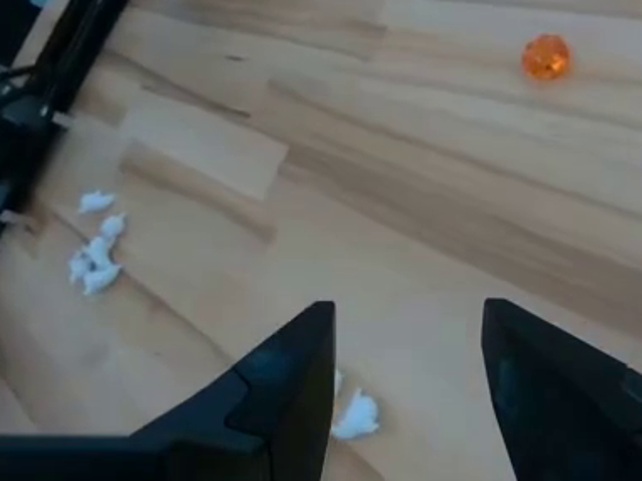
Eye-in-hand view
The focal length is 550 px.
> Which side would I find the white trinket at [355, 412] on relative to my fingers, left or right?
left
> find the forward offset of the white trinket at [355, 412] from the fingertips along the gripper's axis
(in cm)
12.2 cm
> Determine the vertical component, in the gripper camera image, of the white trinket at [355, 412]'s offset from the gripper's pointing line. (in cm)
12.5 cm down
